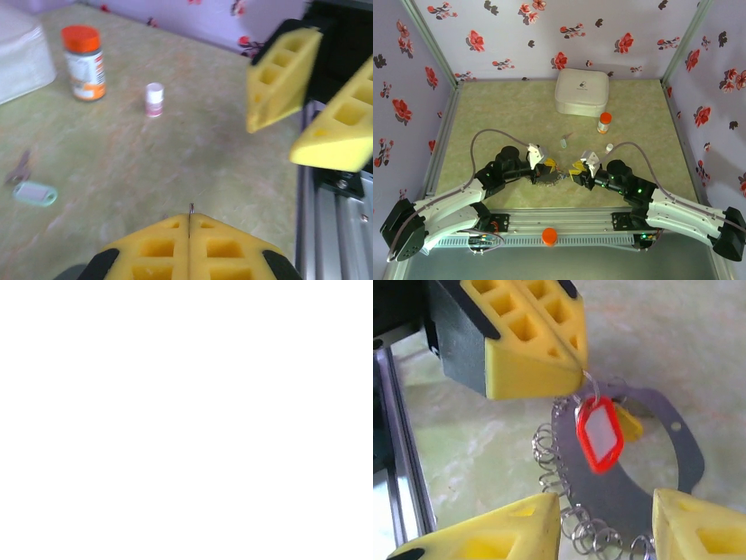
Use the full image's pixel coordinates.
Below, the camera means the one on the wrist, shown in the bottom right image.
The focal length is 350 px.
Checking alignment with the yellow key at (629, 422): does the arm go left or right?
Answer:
Right.
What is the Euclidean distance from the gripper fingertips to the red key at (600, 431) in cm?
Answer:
5.7 centimeters.
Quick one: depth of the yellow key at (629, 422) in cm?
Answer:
33.5 centimeters.
